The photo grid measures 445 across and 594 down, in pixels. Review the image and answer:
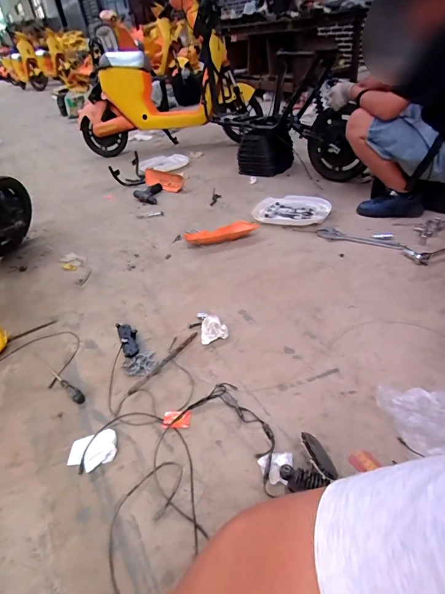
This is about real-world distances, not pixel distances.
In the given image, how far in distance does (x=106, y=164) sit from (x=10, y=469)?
2.24m

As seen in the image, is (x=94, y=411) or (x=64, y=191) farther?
(x=64, y=191)

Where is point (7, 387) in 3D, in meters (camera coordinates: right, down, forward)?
(-0.637, 0.267, 1.049)

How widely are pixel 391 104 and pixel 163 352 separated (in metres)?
1.23

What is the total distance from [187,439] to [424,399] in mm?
577

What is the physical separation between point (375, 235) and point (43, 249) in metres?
1.52

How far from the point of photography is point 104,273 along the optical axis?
1498 millimetres

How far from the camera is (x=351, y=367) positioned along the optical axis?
965 mm

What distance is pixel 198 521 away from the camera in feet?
2.33

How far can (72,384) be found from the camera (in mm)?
1025

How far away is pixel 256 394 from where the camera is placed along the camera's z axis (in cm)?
93.2

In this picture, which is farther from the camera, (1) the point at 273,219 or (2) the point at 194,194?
(2) the point at 194,194

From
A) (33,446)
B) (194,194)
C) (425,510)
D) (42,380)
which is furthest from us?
(194,194)

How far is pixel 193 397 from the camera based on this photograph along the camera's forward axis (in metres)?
0.94

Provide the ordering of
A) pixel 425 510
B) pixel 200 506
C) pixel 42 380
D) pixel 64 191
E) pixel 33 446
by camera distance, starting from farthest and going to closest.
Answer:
1. pixel 64 191
2. pixel 42 380
3. pixel 33 446
4. pixel 200 506
5. pixel 425 510

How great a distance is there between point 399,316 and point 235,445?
2.136ft

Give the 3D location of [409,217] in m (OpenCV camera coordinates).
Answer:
(0.831, -0.351, 1.570)

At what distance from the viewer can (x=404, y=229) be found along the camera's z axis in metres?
1.49

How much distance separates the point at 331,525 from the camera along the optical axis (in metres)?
0.19

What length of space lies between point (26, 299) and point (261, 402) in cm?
102.8

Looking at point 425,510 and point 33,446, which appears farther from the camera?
point 33,446

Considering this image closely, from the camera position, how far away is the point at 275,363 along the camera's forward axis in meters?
1.01

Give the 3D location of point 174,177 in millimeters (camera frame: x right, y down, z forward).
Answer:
(-286, -717, 2122)
